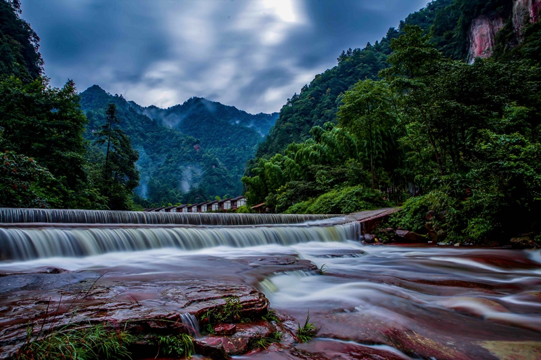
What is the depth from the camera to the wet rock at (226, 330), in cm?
230.7
